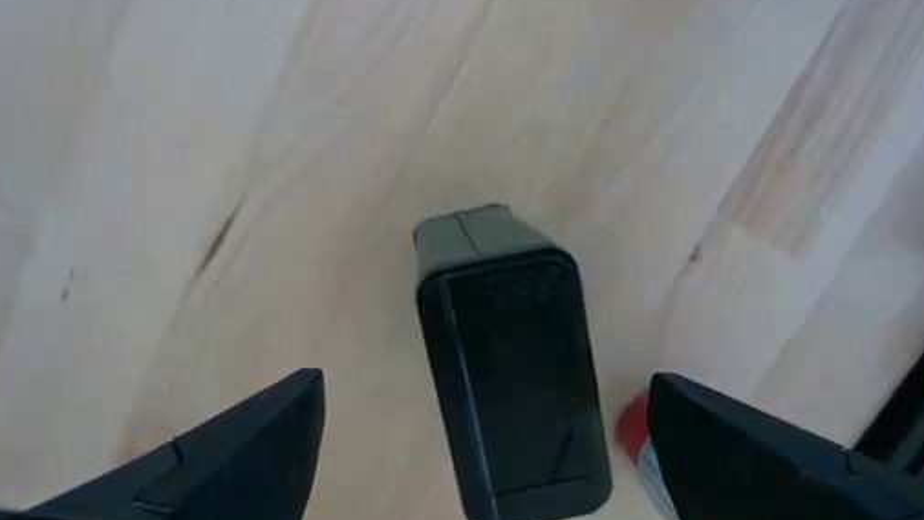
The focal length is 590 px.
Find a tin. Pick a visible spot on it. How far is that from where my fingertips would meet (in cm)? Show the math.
Where the fingertips would meet: pixel (484, 396), depth ~ 11.0 cm
Tin: pixel (513, 389), depth ~ 11.4 cm
Ahead = object depth - fingertip depth = 11.4 - 11.0 = 0.4 cm
Right of the fingertips ~ 0.6 cm
Down from the fingertips ~ -0.1 cm
Distance = sqrt(ahead**2 + right**2 + down**2) = sqrt(0.4**2 + 0.6**2 + (-0.1)**2) = 0.7 cm
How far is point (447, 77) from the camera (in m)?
0.18
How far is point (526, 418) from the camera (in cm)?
11.5
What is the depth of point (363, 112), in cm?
18.0
